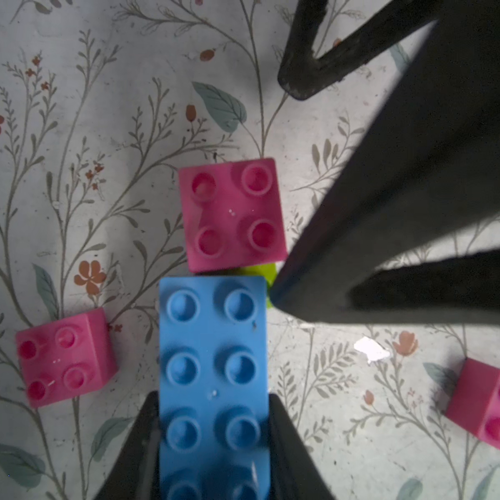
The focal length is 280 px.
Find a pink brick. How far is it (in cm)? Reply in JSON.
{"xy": [232, 215], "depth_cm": 8.7}
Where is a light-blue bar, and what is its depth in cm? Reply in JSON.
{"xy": [211, 367], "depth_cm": 8.1}
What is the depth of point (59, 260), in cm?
14.2
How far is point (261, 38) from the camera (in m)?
0.152
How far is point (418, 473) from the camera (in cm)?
14.3
